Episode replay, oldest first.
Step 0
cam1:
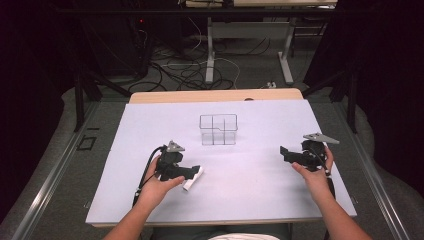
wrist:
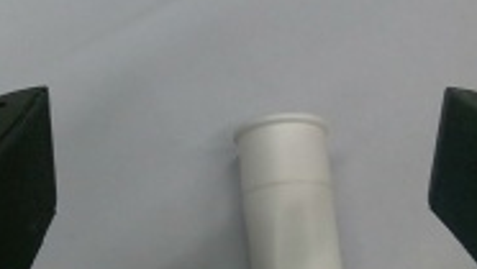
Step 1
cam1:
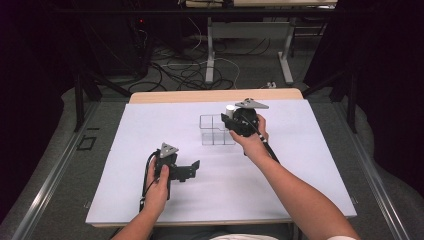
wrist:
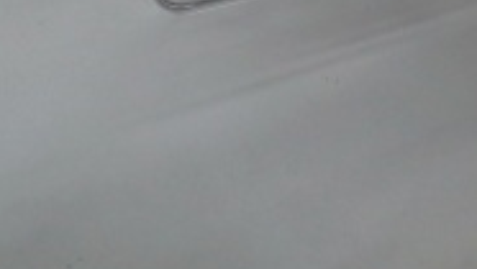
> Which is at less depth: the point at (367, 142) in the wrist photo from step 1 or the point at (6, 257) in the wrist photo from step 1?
the point at (6, 257) in the wrist photo from step 1
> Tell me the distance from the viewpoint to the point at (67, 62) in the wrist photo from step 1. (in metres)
0.184 meters
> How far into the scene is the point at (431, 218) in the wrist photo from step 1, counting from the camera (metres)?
0.182 meters
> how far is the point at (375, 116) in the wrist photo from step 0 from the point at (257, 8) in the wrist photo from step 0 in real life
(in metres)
0.054 meters
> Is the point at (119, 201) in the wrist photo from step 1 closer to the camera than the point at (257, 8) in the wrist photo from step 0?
yes
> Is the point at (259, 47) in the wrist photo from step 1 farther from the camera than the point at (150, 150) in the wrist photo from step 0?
yes
